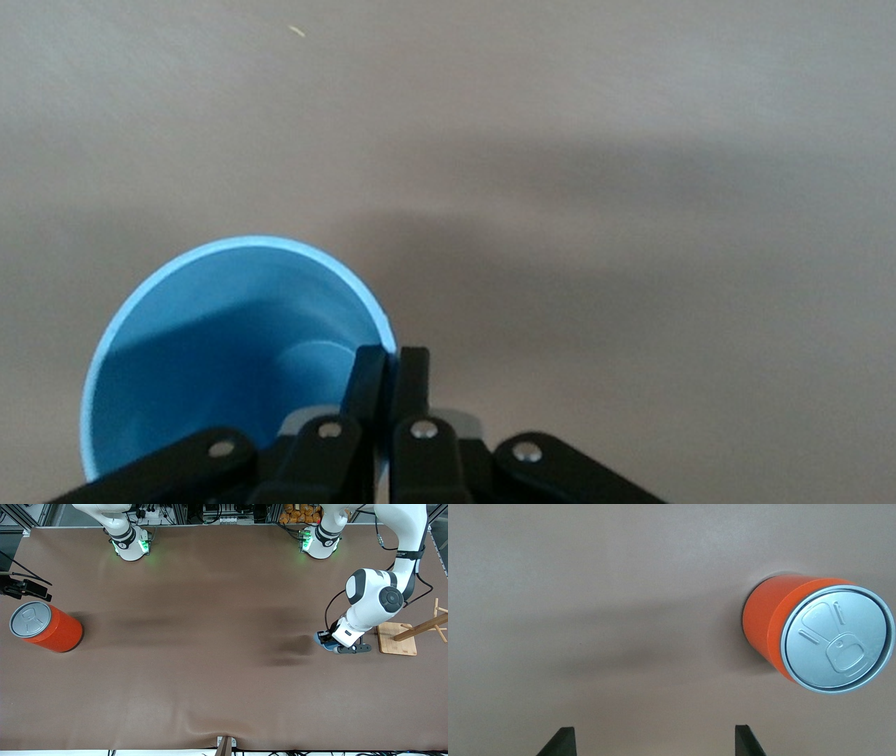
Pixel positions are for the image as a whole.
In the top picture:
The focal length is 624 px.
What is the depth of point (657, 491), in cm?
33.4
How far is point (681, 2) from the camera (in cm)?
30.9
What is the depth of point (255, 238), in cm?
16.3
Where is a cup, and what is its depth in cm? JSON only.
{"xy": [220, 344], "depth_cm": 19.0}
